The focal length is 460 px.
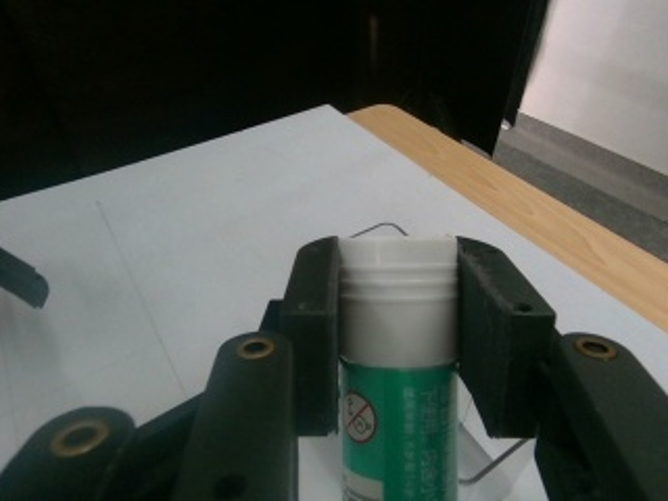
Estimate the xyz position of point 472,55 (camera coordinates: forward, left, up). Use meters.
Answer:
(1.319, -0.412, 0.578)

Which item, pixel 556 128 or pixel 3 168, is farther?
pixel 556 128

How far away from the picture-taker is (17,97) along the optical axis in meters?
1.044

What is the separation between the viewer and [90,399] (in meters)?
0.294

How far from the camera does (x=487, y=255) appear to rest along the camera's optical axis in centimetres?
9.0

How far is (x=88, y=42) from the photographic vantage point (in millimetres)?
1058

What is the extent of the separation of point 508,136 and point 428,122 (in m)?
0.453

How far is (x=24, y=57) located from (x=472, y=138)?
1.207 metres

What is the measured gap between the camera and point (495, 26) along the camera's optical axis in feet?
3.999

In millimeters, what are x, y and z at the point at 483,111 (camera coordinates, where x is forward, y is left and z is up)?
(1369, -460, 427)

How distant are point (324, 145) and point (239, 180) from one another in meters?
0.110

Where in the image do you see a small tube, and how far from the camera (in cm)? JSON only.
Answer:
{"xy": [397, 345], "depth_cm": 8.7}

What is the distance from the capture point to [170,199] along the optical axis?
451 millimetres

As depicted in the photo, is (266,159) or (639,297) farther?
(266,159)

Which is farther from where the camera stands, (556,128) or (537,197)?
(556,128)

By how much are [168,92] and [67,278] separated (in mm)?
975

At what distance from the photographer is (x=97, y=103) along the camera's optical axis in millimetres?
1140

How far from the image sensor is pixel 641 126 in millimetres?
1408
